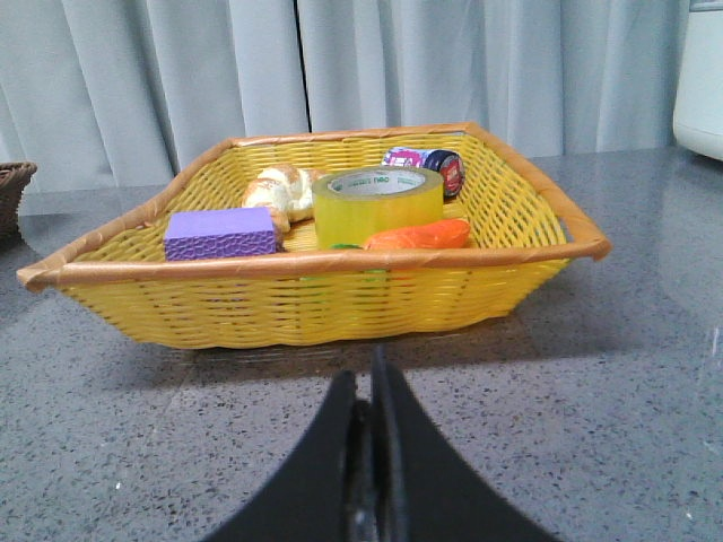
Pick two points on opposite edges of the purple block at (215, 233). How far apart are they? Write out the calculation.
Actual size: about 6.1 cm
Edge pixels: (163, 237), (276, 229)
Size in pixels = sqrt((276 - 163)^2 + (237 - 229)^2) = 113 px
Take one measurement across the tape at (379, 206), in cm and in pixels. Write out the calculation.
Actual size: about 10.6 cm
Edge pixels: (313, 211), (443, 200)
Size in pixels = sqrt((443 - 313)^2 + (211 - 200)^2) = 130 px
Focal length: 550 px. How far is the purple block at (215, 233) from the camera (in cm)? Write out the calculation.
Distance = focal length * actual size / size in pixels = 550 * 6.1 / 113 = 29.7 cm
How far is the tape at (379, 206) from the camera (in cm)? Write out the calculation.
Distance = focal length * actual size / size in pixels = 550 * 10.6 / 130 = 44.8 cm
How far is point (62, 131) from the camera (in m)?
0.766
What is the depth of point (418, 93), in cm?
72.5
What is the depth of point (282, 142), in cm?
61.9
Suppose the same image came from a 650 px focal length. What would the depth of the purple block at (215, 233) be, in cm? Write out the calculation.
Distance = focal length * actual size / size in pixels = 650 * 6.1 / 113 = 35.1 cm
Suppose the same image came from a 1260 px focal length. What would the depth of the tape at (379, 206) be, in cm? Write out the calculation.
Distance = focal length * actual size / size in pixels = 1260 * 10.6 / 130 = 102.7 cm
